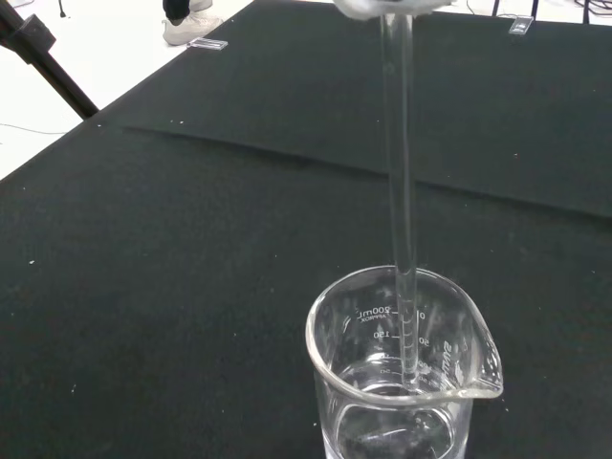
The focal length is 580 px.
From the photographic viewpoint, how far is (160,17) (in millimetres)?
2789

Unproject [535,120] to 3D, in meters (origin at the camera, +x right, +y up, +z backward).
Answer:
(0.191, 0.092, -0.495)

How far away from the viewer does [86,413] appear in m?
0.318

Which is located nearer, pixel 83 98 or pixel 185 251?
pixel 185 251

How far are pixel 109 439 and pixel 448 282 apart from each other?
0.638ft

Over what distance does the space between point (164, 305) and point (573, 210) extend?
0.927 feet

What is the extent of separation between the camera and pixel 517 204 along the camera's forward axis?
1.367 feet

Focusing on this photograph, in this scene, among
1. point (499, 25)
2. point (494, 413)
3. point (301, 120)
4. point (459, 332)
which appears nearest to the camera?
point (459, 332)

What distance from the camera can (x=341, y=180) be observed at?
18.00 inches

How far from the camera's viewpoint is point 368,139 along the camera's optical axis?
497 millimetres

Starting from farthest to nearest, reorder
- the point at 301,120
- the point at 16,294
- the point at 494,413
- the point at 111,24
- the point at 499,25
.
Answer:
the point at 111,24
the point at 499,25
the point at 301,120
the point at 16,294
the point at 494,413

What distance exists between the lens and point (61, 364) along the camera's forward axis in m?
0.344

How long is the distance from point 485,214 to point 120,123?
0.346 meters

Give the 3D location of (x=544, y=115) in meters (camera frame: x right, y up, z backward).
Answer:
(0.201, 0.098, -0.502)

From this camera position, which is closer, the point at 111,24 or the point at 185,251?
the point at 185,251

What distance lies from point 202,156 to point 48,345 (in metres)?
0.207

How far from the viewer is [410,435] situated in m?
0.238

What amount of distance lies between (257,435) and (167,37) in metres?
2.450

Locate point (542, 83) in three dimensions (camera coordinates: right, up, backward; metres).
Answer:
(0.215, 0.135, -0.542)

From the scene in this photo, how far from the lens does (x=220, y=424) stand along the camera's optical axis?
0.306 m

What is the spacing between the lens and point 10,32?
529 mm

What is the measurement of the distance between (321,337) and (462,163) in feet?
0.892

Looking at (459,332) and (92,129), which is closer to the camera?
(459,332)
